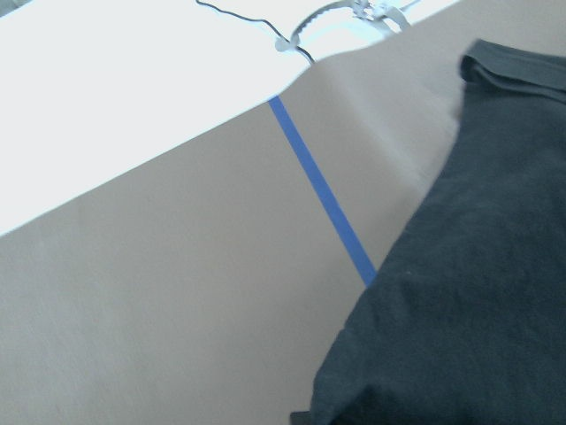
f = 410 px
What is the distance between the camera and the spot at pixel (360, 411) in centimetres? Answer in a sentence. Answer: Looking through the camera, the spot at pixel (360, 411) is about 17.9cm away.
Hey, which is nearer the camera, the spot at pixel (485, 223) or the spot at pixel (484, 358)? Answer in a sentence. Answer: Weighing the spot at pixel (485, 223) against the spot at pixel (484, 358) for camera distance, the nearer is the spot at pixel (484, 358).
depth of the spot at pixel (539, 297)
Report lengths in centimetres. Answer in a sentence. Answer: The spot at pixel (539, 297) is at a depth of 20.7cm.
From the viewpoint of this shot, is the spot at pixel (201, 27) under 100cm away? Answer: Yes.
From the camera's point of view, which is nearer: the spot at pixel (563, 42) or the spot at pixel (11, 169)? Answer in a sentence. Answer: Of the spot at pixel (11, 169) and the spot at pixel (563, 42), the one nearer the lens is the spot at pixel (563, 42).
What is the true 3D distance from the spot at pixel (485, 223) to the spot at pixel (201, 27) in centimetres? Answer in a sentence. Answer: The distance from the spot at pixel (485, 223) to the spot at pixel (201, 27) is 53.9cm.
